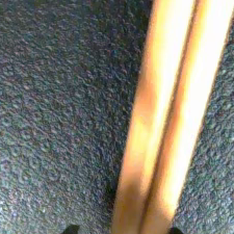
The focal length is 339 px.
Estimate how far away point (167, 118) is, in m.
0.08
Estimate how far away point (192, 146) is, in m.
0.08
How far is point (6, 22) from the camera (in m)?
0.09
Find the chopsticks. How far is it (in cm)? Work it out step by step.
Pixel: (181, 101)
Edge pixels: (133, 109), (200, 126)
Span in the image = √((200 - 133)² + (126 - 109)²) = 69 px
Actual span ≈ 1.6 cm
Depth = focal length × actual span / span in the image = 339 × 1.6 / 69 = 7.9 cm
